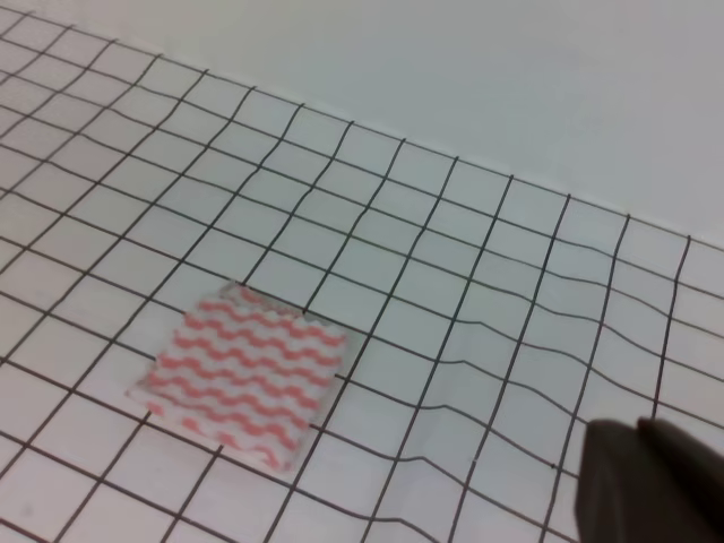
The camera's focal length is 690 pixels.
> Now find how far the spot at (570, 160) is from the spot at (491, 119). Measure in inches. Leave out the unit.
2.7
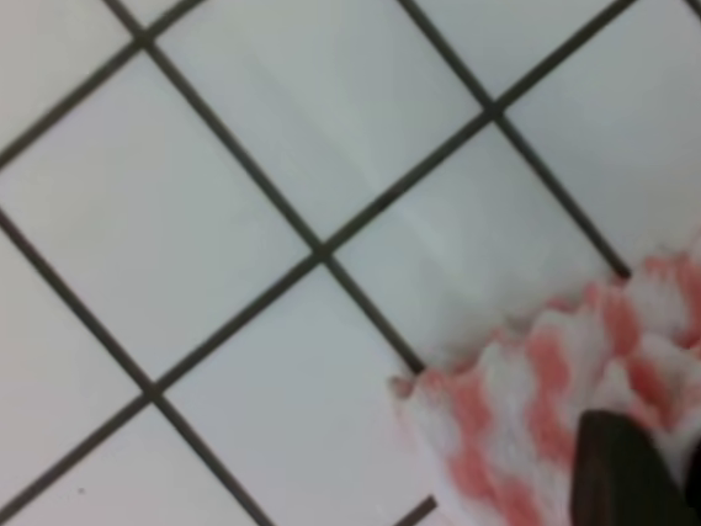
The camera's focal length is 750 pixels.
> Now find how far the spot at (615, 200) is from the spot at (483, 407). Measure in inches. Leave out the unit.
1.8
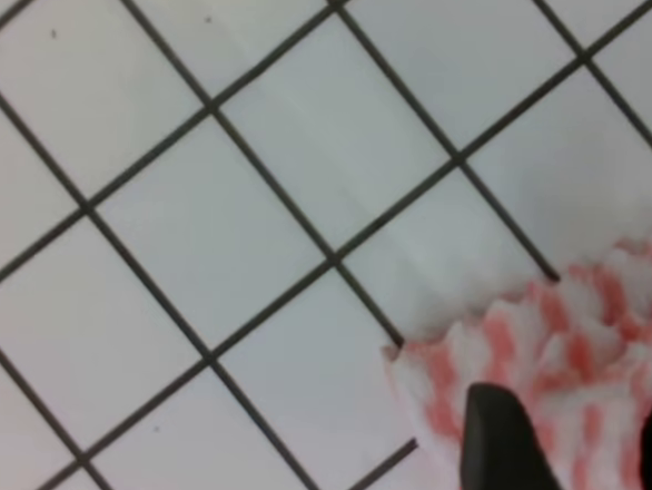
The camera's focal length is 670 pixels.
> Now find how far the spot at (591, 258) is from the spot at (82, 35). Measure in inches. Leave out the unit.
5.4
